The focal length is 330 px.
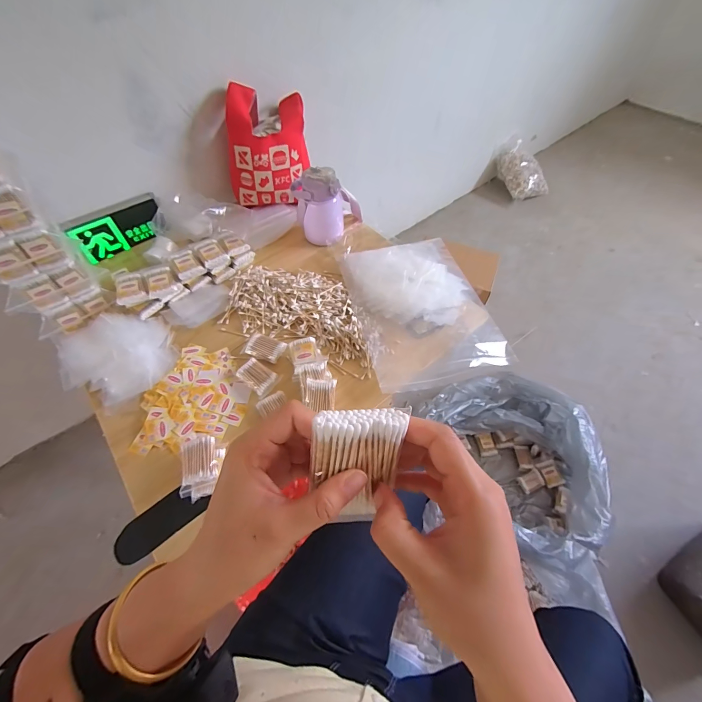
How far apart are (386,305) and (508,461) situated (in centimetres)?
68.9

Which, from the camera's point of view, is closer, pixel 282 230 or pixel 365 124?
pixel 282 230

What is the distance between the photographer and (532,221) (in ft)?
5.74

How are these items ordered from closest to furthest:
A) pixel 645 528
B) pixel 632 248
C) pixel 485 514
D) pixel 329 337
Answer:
pixel 485 514 → pixel 329 337 → pixel 645 528 → pixel 632 248

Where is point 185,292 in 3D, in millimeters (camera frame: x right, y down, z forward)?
(-383, -136, 768)

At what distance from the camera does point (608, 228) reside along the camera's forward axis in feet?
5.62

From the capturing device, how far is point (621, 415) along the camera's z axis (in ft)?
3.64

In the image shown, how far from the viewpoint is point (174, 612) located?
20.1 cm

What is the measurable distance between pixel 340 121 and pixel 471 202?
987 millimetres

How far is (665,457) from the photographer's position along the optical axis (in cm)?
100.9

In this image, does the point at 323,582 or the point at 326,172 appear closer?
the point at 323,582

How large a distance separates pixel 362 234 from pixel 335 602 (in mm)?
788

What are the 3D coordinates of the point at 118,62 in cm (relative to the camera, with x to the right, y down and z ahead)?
(-53.3, -66.3, 76.2)

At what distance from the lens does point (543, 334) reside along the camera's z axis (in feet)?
4.71

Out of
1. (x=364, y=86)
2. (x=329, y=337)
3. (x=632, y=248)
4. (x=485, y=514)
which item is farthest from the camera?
(x=632, y=248)

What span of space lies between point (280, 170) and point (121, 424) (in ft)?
2.29

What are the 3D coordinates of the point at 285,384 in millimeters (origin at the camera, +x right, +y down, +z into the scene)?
(-127, 65, 642)

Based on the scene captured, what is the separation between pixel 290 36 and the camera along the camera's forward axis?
0.90m

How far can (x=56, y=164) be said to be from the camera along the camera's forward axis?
764 millimetres

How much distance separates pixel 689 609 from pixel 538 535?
37.6 cm

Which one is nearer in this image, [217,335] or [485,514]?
[485,514]

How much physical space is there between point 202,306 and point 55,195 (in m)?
0.46

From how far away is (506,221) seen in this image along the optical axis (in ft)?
5.85
